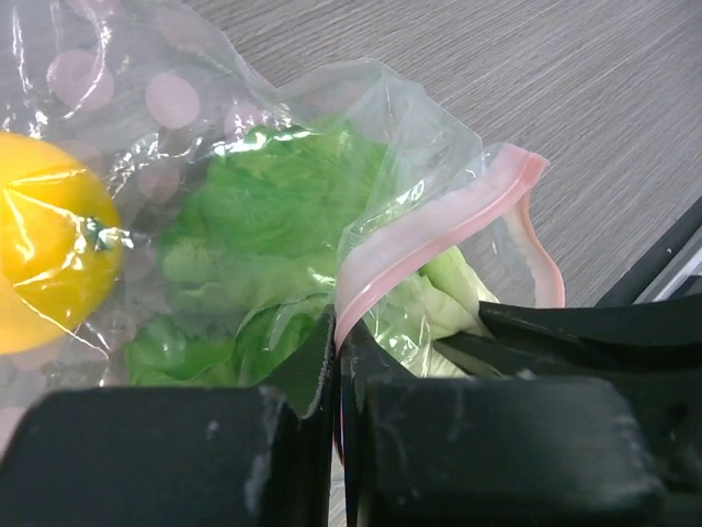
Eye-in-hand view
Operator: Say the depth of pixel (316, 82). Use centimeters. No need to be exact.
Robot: 25
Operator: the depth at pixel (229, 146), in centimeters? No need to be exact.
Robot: 21
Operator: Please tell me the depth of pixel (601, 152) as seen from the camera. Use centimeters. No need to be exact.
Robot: 35
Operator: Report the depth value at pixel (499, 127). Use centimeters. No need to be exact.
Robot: 31
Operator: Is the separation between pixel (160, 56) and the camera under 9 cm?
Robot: no
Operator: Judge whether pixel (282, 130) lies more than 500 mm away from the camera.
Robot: no
